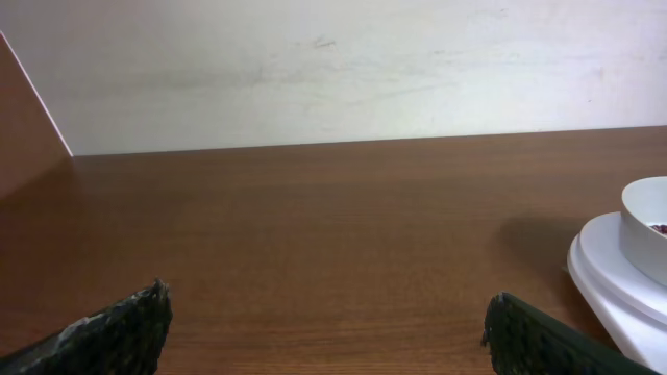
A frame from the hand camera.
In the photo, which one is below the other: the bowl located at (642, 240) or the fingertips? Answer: the fingertips
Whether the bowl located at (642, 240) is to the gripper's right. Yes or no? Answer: yes
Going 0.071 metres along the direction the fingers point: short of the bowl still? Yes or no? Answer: yes
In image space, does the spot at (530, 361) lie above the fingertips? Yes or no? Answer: no
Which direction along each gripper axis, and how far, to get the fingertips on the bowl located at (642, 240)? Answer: right: 0.228 metres / down: 0.070 metres / forward: 0.135 metres
